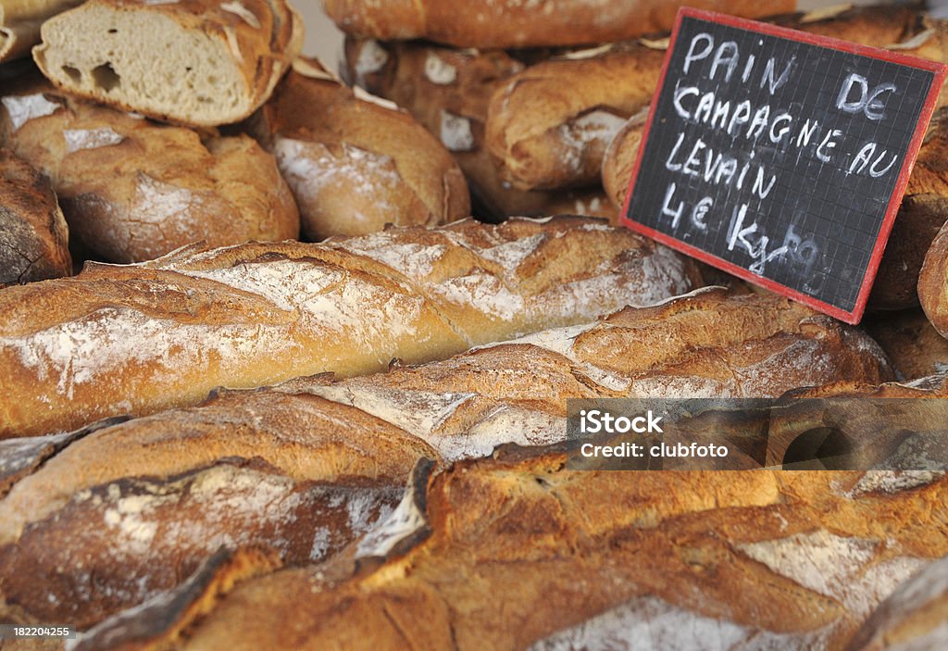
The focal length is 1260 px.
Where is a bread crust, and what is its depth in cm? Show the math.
Location: (355, 159)
Opposite edges: (264, 106), (461, 218)
Apparent size = √((461 − 264)² + (218 − 106)²) = 227 px
Physical size ≈ 16.0 cm
Depth = focal length × physical size / apparent size = 1260 × 16.0 / 227 = 88.8 cm
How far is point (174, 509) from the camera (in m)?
0.60
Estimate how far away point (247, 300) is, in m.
0.72
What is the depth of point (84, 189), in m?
0.80
